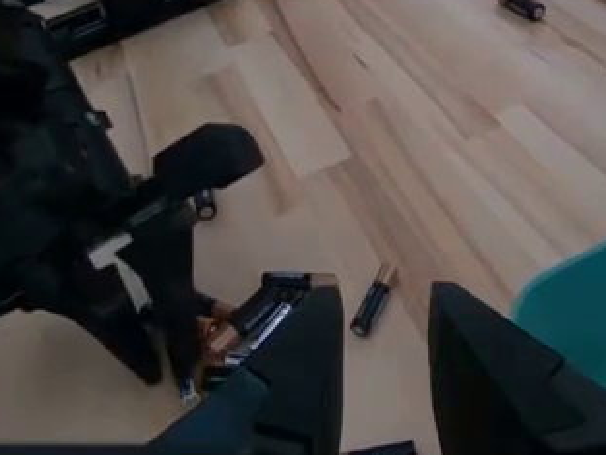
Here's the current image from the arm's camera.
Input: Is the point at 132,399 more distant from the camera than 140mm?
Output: Yes
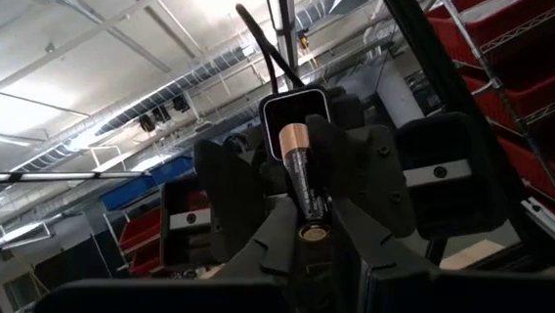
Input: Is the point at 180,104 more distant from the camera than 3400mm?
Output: Yes
